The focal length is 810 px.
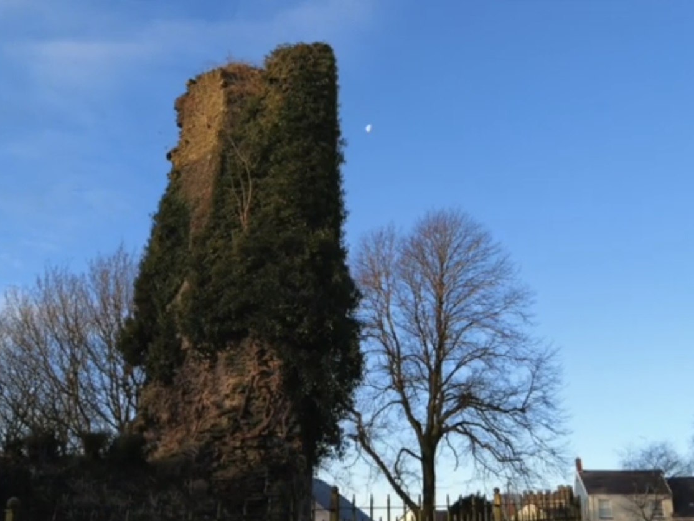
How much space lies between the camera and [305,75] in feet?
52.5

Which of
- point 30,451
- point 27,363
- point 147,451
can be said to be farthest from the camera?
point 27,363

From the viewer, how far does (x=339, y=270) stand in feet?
47.3

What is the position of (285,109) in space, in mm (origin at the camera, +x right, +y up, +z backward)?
(-1198, 2934, -15649)

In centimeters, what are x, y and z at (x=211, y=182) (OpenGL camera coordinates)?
(-273, 156, -1614)

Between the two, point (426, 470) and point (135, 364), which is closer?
point (135, 364)

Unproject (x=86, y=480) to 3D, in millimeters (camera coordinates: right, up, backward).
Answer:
(-3891, -3291, -11952)

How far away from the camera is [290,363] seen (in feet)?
44.3

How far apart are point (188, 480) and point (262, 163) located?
602 cm

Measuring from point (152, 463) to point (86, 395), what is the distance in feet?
36.8

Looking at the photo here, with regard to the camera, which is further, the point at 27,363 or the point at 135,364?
the point at 27,363

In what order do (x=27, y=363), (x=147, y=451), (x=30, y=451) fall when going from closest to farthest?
(x=30, y=451), (x=147, y=451), (x=27, y=363)

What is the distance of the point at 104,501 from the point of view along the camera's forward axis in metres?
11.6

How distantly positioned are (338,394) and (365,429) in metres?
10.1

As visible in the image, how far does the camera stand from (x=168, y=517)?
11611mm

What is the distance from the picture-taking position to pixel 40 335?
23.1 m

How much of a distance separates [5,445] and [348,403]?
230 inches

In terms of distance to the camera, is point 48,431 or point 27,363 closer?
point 48,431

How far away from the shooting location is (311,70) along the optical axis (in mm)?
16126

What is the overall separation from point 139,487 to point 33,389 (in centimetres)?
1220

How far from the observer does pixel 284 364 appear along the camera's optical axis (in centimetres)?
1350

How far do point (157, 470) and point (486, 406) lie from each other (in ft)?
42.0

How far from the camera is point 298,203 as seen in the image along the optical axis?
14698mm
